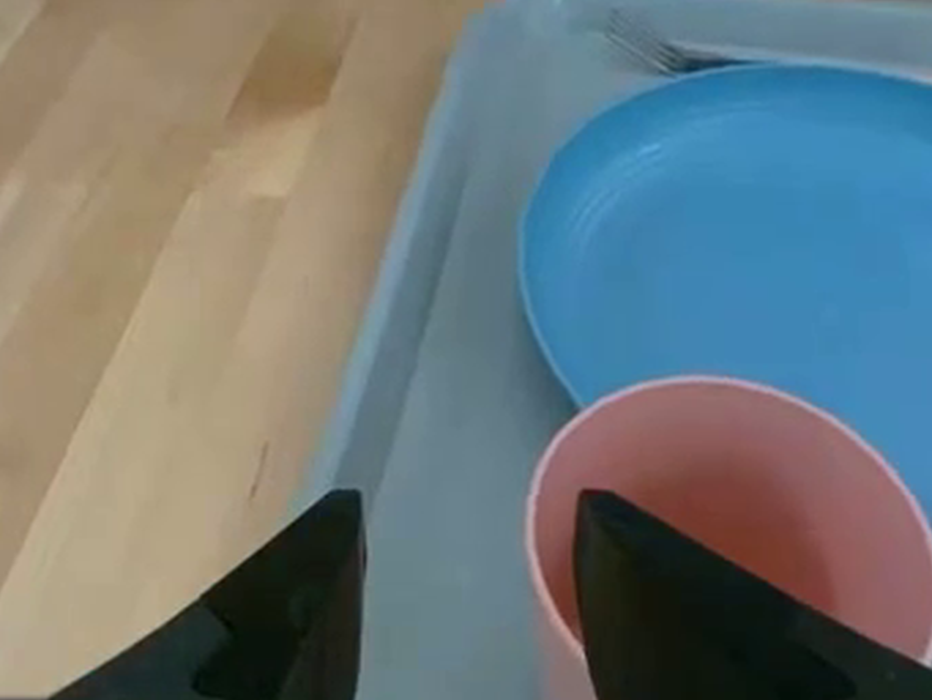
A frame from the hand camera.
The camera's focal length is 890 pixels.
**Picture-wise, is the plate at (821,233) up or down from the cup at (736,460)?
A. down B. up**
B

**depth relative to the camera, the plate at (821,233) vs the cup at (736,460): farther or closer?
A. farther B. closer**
A

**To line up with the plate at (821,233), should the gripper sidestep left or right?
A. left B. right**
B

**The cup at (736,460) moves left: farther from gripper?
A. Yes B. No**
B

